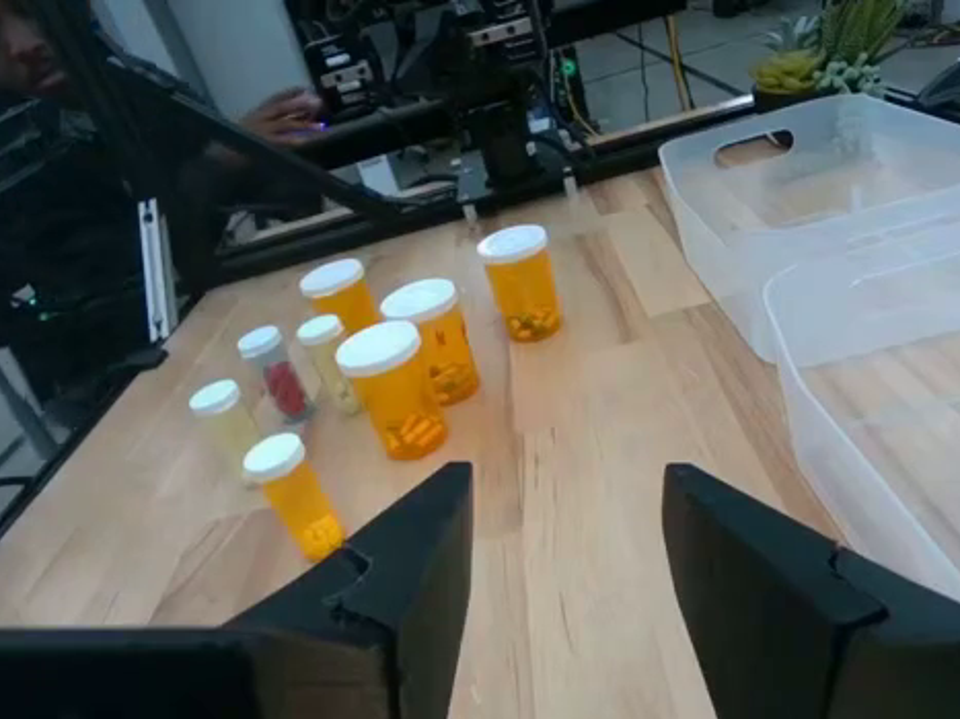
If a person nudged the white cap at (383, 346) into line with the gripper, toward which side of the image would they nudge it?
right
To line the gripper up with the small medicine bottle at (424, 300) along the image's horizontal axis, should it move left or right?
left
